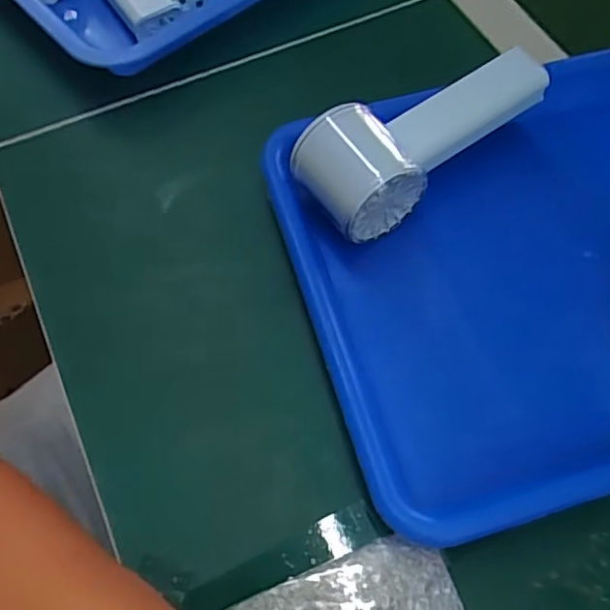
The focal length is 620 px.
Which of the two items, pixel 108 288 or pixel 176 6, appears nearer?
pixel 108 288

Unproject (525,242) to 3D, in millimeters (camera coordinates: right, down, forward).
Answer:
(133, -38, 373)

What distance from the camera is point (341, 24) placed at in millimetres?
462

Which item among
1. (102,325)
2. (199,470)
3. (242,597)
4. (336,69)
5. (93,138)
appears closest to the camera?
(242,597)

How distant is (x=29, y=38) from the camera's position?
0.434 m

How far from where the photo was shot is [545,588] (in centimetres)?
28.2

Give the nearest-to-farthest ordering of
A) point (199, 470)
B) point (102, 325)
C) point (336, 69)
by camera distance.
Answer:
1. point (199, 470)
2. point (102, 325)
3. point (336, 69)

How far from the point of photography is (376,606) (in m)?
0.277

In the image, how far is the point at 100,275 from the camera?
359 millimetres

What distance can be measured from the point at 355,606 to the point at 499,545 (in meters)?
0.074

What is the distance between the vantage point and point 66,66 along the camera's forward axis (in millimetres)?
417

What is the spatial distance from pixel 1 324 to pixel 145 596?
0.523 meters

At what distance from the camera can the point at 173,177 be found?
397 millimetres

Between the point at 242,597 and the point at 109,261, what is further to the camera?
the point at 109,261

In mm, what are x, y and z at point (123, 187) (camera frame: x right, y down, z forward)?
(-115, -75, 393)

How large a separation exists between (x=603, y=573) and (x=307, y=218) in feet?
0.777

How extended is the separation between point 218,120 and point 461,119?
0.555 feet

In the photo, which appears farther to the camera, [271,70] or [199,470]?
[271,70]

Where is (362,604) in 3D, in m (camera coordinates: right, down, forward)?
(0.026, 0.135, 0.278)

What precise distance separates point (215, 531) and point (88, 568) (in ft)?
0.199

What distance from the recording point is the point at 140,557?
29.0 centimetres

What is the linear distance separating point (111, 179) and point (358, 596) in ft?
0.933

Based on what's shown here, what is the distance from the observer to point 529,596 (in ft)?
0.923
